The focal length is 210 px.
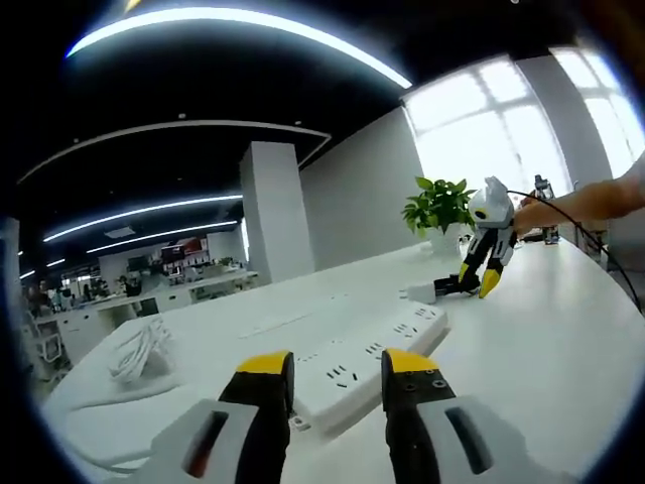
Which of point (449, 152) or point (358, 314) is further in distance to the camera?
point (449, 152)

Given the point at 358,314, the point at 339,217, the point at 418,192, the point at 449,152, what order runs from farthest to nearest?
the point at 339,217
the point at 418,192
the point at 449,152
the point at 358,314

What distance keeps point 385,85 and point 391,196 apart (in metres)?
1.53

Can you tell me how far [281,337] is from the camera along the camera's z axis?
306mm

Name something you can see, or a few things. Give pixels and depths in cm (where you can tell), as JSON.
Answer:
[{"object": "strip", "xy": [368, 353], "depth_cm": 17.1}, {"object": "potted plant", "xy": [439, 207], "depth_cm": 80.3}, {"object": "tabletop", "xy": [543, 343]}, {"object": "charger", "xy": [423, 292], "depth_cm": 33.1}]

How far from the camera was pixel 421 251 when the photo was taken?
3.565 feet

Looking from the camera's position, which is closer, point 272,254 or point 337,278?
point 337,278

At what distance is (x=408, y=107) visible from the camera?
2159mm

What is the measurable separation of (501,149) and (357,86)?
183.0cm

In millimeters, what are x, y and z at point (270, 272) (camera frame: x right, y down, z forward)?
(-826, 245, 2749)

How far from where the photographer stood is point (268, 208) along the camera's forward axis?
279.8 centimetres

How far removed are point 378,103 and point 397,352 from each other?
3218mm

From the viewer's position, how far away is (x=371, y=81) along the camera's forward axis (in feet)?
6.37

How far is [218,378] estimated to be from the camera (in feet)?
0.64

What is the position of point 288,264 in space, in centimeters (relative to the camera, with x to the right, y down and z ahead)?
(-61.1, 14.4, 291.7)

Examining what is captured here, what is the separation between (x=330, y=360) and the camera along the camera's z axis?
168mm

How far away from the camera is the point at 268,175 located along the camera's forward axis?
2.83m

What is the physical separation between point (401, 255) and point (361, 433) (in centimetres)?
103.1
